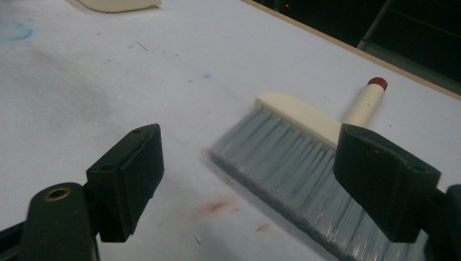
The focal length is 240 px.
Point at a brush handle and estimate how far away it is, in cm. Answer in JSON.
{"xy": [362, 110], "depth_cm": 25.0}
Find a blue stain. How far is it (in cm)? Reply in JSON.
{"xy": [14, 32], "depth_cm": 23.8}
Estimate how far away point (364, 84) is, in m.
0.320
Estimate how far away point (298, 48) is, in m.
0.363
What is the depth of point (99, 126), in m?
0.174
